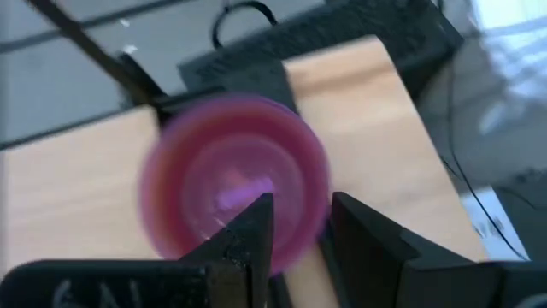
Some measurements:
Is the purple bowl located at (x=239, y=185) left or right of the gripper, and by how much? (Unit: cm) 3.7 centimeters to the left
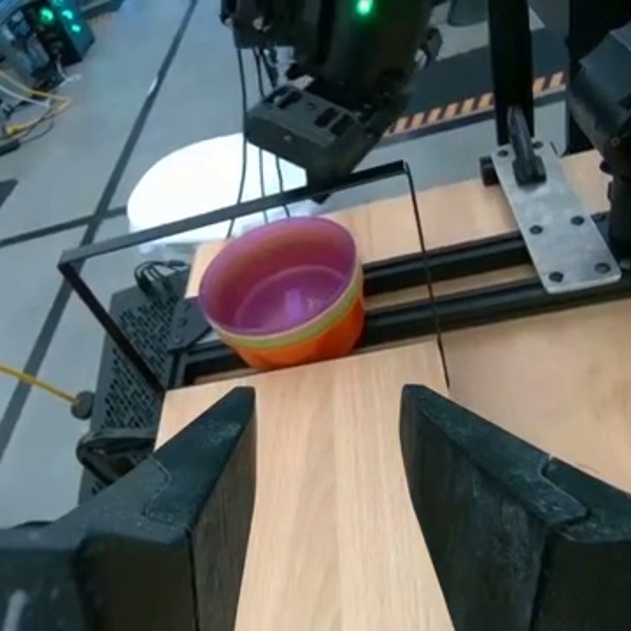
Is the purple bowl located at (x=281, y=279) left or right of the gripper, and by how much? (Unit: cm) 1.2 centimeters to the left
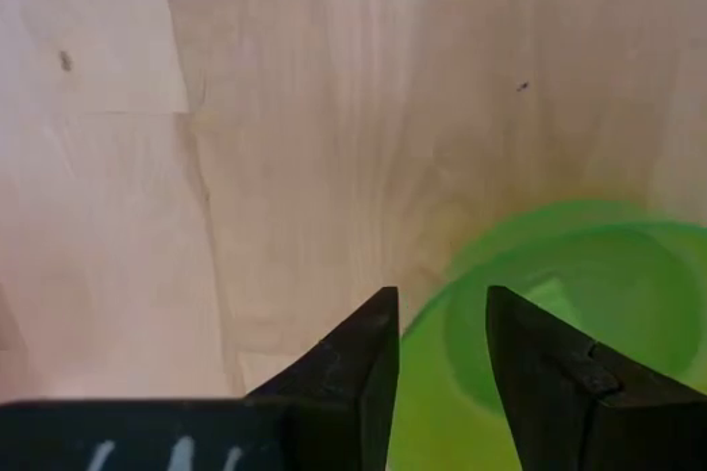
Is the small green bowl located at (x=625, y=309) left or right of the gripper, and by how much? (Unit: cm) 5.7 centimeters to the right
